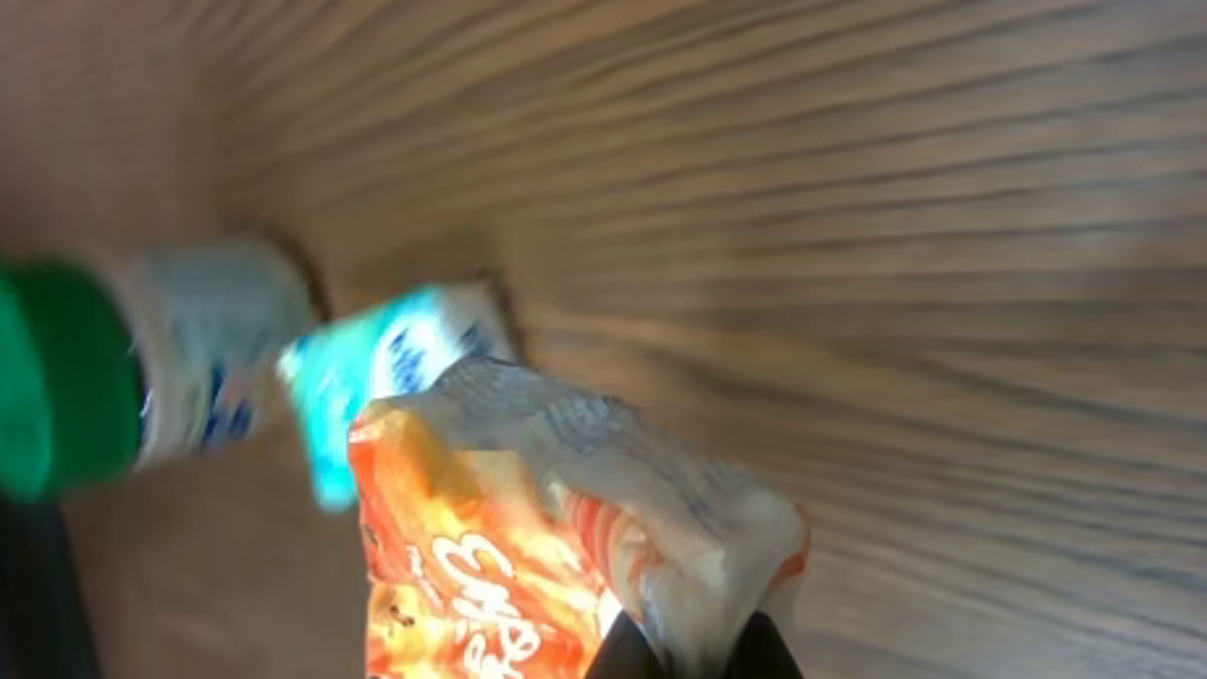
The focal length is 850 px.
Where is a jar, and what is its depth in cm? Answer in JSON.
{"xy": [106, 349], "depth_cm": 22.8}
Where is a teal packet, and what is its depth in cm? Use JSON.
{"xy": [379, 355], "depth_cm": 22.5}
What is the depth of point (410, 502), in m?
0.11
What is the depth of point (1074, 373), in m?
0.16
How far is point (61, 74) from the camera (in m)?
0.35
